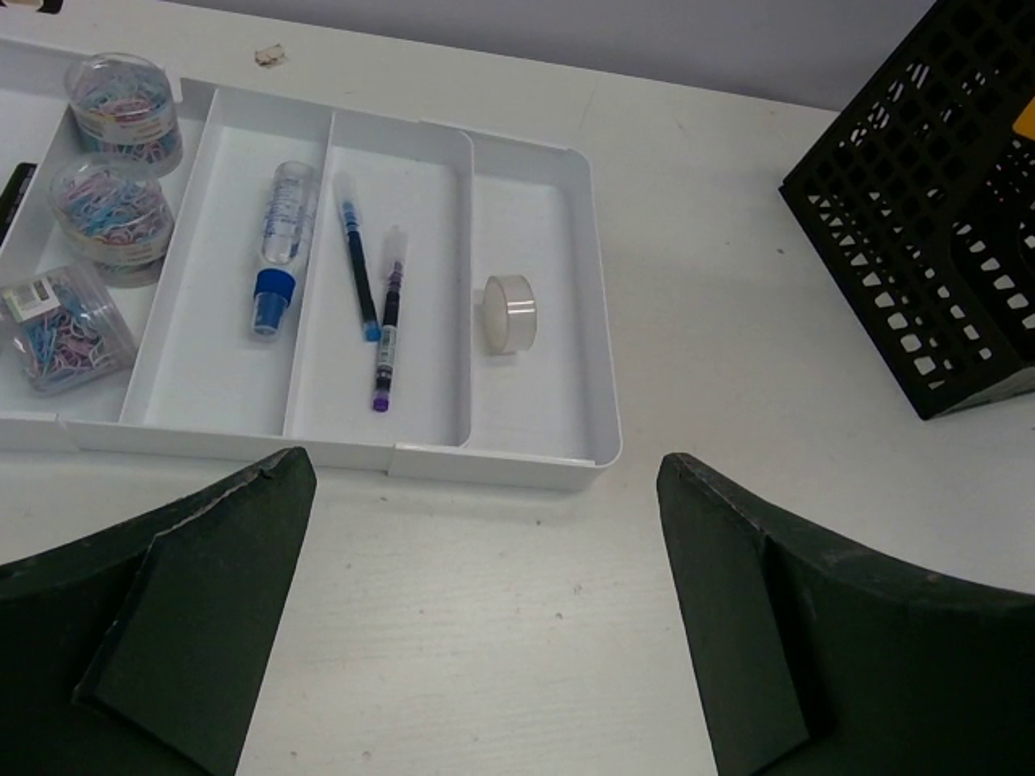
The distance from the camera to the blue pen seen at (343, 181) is 46.7 cm.
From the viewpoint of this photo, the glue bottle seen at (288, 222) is 40.4 cm away.
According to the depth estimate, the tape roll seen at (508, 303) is 40.2 cm from the camera.
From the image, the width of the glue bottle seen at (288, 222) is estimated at 2.8 cm.
